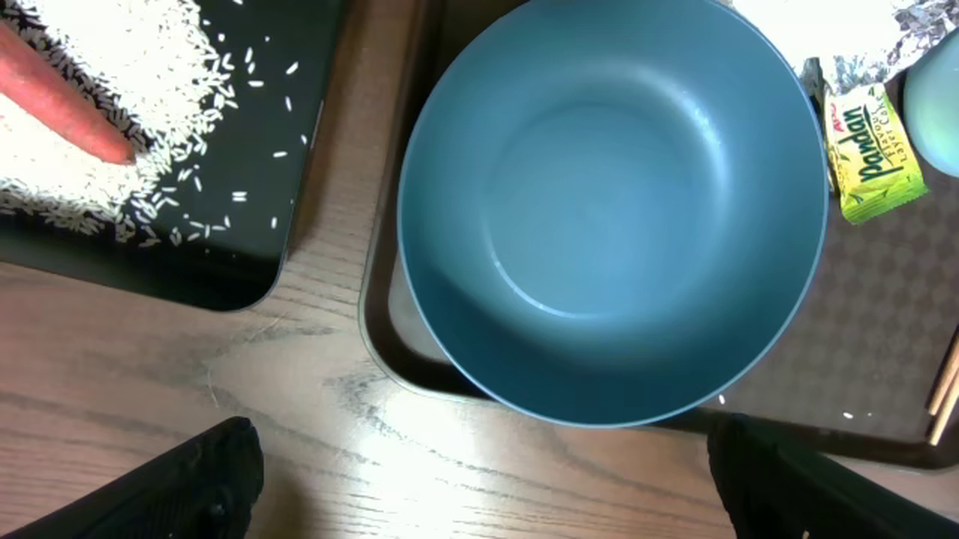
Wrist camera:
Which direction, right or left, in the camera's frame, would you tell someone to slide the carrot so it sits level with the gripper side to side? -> right
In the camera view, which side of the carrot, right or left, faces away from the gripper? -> left
